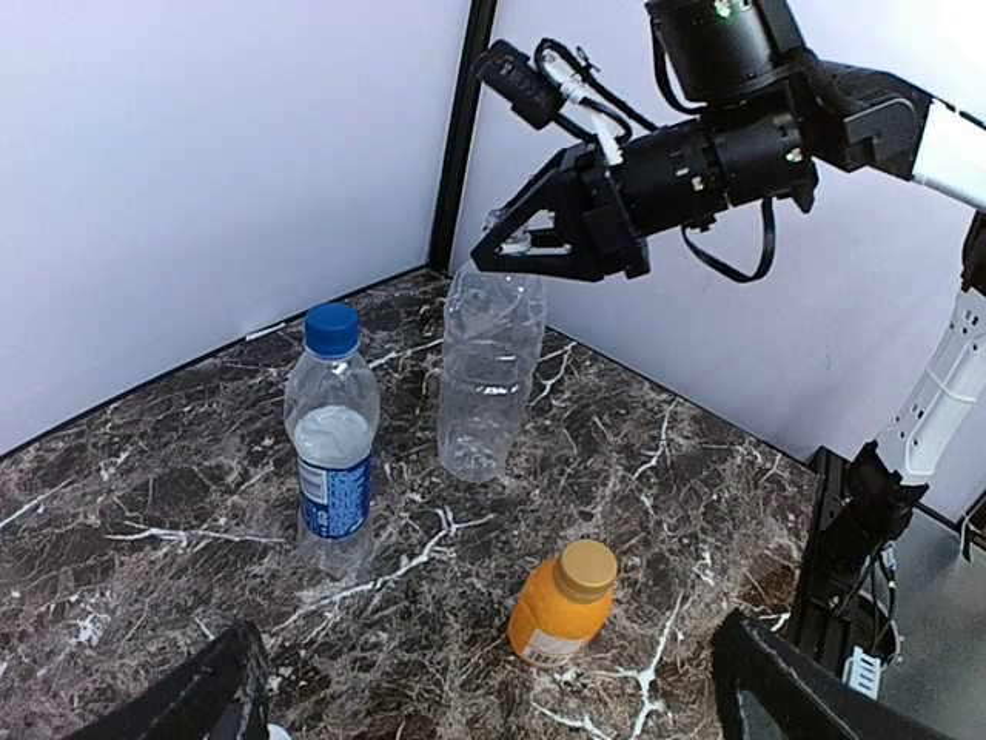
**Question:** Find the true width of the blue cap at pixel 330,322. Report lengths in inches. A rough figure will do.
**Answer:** 1 in.

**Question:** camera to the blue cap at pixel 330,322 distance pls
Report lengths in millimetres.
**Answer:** 284 mm.

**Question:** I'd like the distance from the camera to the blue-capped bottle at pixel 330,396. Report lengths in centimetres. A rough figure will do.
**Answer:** 30 cm.

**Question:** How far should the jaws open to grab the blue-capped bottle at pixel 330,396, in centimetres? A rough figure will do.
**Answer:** 5 cm.

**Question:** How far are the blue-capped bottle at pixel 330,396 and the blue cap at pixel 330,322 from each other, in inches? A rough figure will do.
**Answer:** 2 in.

